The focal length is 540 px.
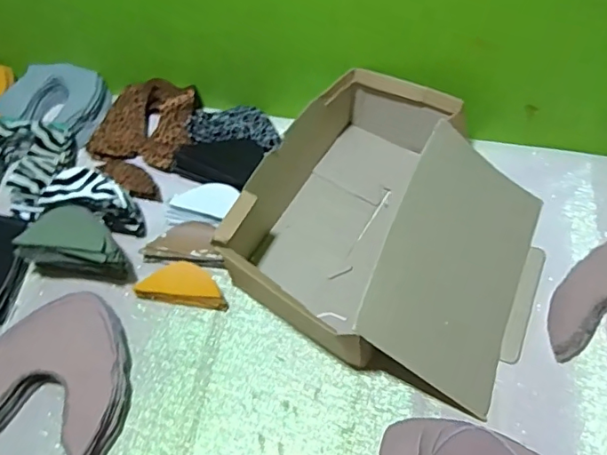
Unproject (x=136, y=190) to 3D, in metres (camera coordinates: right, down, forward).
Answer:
(-0.232, -0.051, 0.749)

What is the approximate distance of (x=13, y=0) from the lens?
0.76 m

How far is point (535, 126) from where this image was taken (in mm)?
742

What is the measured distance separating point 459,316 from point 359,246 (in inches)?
6.21

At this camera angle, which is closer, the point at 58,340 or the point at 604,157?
the point at 58,340

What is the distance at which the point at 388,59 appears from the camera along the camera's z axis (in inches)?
28.05

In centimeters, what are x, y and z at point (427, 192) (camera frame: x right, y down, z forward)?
(15.2, -4.3, 66.0)

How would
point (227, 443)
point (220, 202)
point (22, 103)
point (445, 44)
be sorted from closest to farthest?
point (227, 443), point (445, 44), point (220, 202), point (22, 103)

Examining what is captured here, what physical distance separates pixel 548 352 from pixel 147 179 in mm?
570

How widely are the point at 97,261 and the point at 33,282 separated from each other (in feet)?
0.39

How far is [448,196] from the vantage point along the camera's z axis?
0.68 m

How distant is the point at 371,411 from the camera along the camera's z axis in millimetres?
594

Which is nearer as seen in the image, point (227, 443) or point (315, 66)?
point (227, 443)

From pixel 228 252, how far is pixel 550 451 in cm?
40.2

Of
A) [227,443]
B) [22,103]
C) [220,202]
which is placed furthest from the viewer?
[22,103]

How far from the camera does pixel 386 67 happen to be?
0.72 m

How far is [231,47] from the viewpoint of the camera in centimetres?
76.8

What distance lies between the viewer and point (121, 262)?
2.118ft

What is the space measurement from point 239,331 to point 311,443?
6.08 inches

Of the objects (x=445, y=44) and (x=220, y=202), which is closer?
(x=445, y=44)

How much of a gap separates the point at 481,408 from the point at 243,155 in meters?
0.46

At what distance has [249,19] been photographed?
0.72 m

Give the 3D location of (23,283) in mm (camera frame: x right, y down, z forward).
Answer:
(-354, 71, 681)
